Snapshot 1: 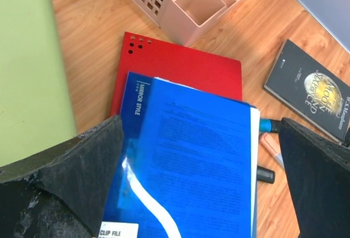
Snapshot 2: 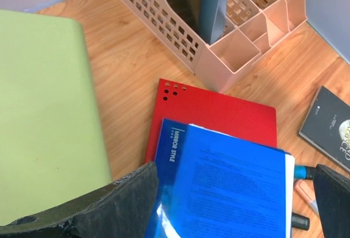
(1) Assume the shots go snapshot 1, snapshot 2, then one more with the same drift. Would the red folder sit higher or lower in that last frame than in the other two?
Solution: lower
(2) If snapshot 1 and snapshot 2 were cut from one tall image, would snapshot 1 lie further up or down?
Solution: down
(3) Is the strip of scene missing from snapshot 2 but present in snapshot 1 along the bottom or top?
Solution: bottom
